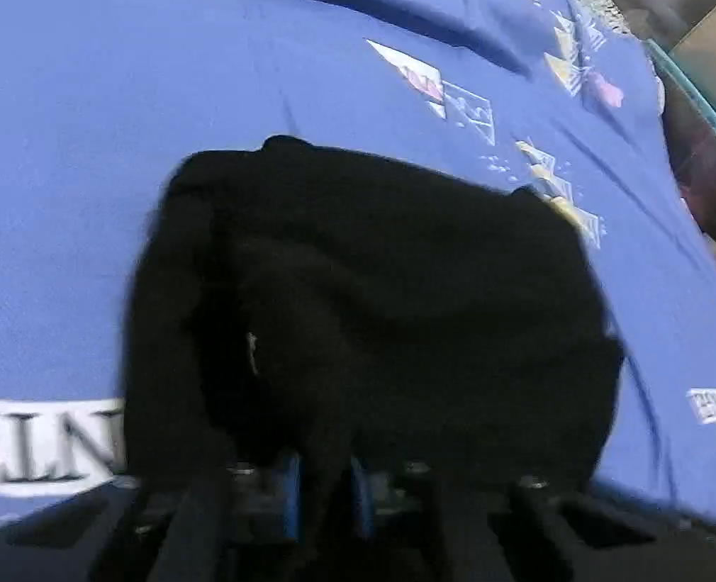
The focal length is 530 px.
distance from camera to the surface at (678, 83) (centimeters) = 78.0
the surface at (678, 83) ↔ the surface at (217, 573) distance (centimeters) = 103.0
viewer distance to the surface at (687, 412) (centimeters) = 37.7
